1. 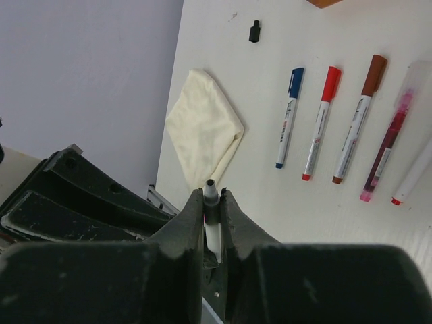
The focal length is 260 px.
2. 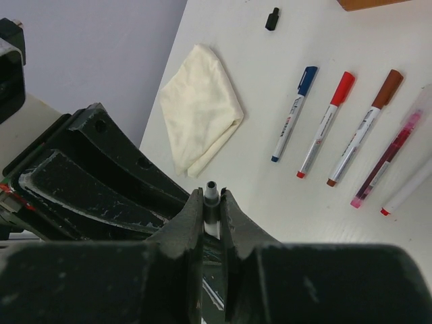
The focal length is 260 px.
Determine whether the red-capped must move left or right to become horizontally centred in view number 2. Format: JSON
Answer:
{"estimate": "left"}
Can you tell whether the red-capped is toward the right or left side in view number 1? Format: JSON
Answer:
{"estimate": "right"}
